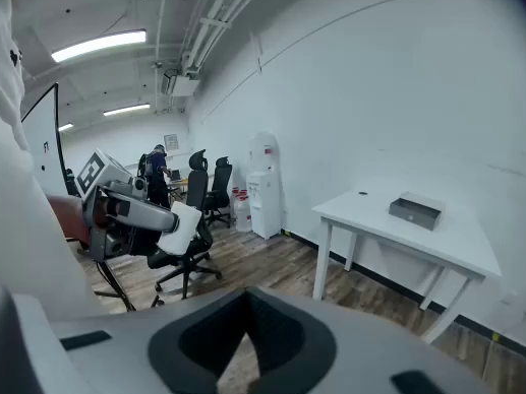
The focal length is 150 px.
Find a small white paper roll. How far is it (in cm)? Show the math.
Position in the image: (175, 244)
Endpoints: (170, 253), (189, 206)
Size in the image = √((189 − 170)² + (253 − 206)²) = 51 px
Real size ≈ 6.2 cm
Depth = focal length × real size ÷ size in the image = 150 × 6.2 ÷ 51 = 18.2 cm
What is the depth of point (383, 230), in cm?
47.4
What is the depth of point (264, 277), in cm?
129.2
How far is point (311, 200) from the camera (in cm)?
135.9
